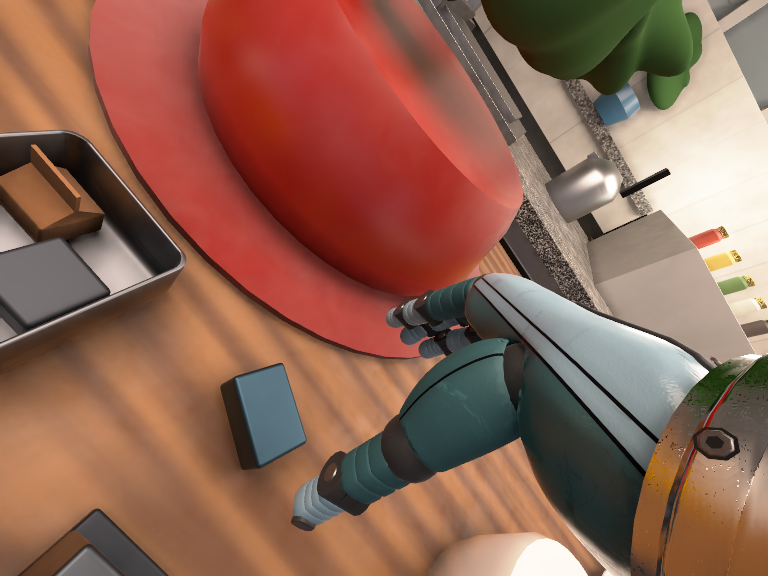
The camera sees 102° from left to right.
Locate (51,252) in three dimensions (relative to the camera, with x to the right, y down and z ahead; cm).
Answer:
(-17.5, -1.9, 16.6)

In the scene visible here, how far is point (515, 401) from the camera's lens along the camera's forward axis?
7.3 centimetres

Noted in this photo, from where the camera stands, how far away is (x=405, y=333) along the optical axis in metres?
0.185

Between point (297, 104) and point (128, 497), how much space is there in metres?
0.280

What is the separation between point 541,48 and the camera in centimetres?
25.7

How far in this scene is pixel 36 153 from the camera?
0.538 feet

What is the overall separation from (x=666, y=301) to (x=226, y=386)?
1816 mm

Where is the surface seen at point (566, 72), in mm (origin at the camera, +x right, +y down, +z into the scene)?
(174, -205, 299)

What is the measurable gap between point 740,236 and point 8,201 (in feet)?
9.043

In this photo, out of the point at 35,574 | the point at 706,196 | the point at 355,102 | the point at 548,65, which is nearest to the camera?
the point at 35,574

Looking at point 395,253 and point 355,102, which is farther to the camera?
point 395,253

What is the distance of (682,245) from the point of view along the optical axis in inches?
52.74

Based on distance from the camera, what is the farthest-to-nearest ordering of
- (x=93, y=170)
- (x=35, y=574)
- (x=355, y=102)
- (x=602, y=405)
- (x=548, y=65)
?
(x=548, y=65) → (x=355, y=102) → (x=93, y=170) → (x=35, y=574) → (x=602, y=405)

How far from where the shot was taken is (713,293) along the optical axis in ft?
4.327

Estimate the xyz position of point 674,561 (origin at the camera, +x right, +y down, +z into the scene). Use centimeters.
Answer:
(3.3, 3.1, 3.6)

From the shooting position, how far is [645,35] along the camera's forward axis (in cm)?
32.7

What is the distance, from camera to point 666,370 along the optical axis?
53 mm

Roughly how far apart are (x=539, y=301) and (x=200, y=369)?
0.222m

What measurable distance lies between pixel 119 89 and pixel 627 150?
7.701 ft

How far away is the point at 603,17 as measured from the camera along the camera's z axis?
23.7 centimetres

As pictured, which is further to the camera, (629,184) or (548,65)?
(629,184)

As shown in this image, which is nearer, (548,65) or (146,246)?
(146,246)

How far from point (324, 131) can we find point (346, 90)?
0.034 metres
